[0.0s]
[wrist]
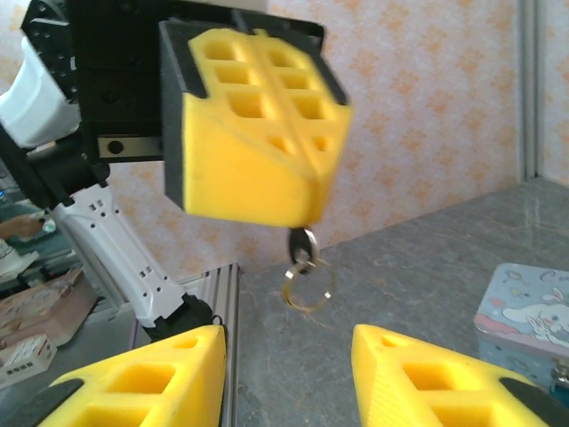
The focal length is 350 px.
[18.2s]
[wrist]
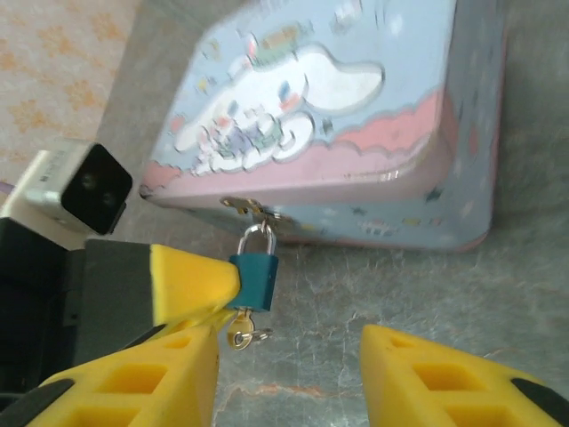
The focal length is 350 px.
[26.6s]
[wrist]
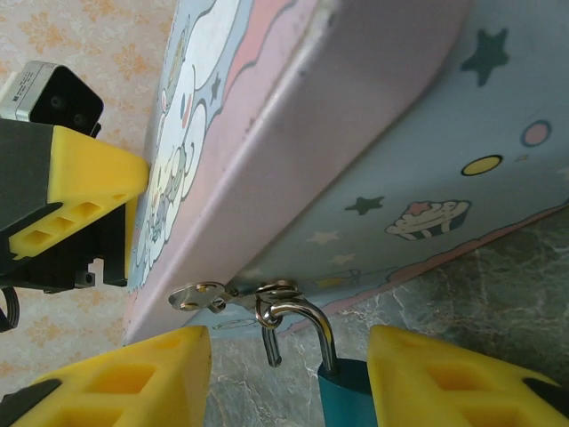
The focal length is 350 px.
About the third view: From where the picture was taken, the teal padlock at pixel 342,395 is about 9.3cm away.
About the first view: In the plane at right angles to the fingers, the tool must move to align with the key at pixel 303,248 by 0.4cm right and 2.2cm up.
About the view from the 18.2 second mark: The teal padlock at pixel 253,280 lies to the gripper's left.
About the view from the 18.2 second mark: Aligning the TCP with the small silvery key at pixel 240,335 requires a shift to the left.
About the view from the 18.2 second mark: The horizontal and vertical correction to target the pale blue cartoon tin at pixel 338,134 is 1.7cm right and 4.4cm up.
